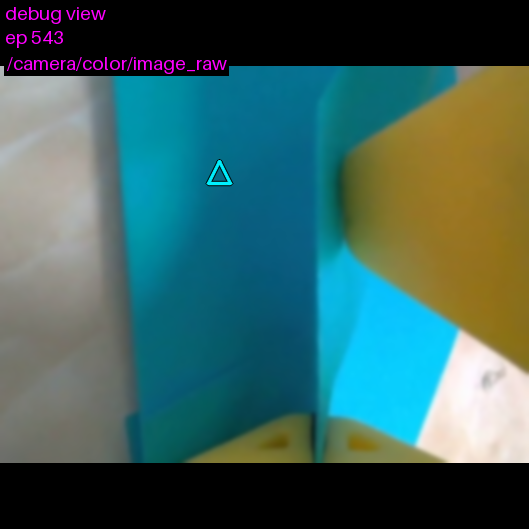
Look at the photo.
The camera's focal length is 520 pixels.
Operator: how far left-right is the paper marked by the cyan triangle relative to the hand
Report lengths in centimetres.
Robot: Left 1.7 centimetres.
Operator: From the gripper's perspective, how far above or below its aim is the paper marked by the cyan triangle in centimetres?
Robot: Up 4.7 centimetres.
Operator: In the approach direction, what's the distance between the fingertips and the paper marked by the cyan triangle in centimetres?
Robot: 1.4 centimetres.
